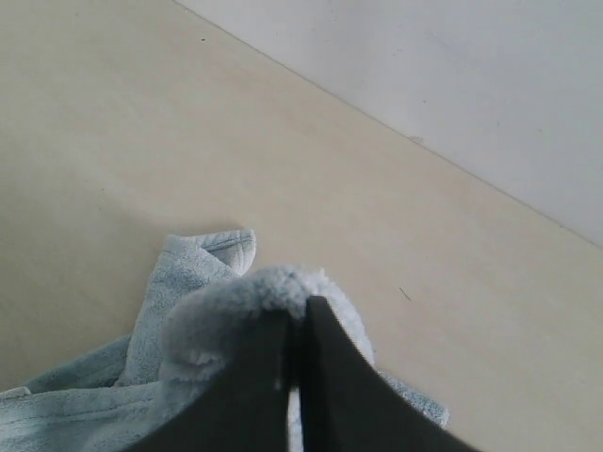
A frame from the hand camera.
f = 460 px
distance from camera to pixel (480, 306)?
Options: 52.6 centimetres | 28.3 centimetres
52.6 centimetres
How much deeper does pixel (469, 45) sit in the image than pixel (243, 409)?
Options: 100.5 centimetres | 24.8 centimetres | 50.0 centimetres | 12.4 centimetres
50.0 centimetres
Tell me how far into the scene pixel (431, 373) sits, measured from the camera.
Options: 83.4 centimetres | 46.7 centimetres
46.7 centimetres
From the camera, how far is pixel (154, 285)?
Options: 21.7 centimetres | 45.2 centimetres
45.2 centimetres
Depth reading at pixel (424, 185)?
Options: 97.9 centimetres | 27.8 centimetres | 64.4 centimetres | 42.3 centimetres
64.4 centimetres
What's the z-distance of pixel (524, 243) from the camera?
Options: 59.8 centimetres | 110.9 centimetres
59.8 centimetres
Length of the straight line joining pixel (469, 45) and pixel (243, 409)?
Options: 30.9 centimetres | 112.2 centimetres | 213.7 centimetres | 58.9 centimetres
58.9 centimetres
